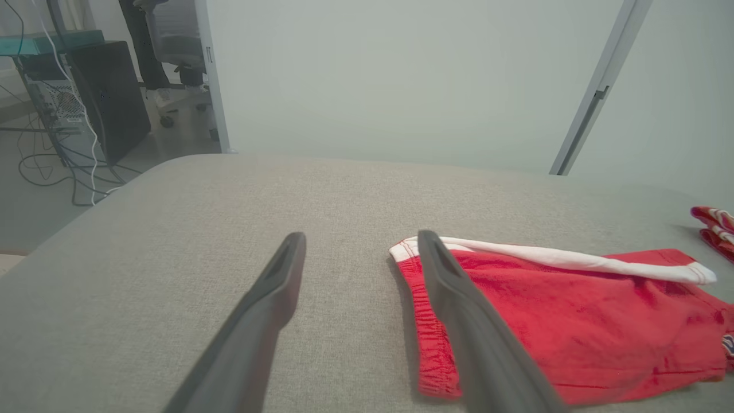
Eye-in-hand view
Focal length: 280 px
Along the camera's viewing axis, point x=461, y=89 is 71.1 cm out.
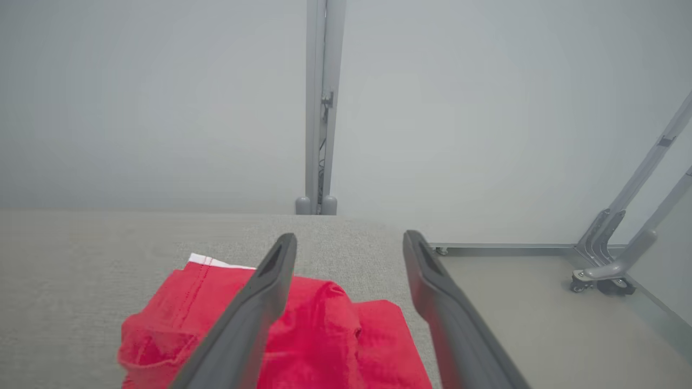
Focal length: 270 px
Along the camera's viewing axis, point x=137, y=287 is 27.3 cm out.
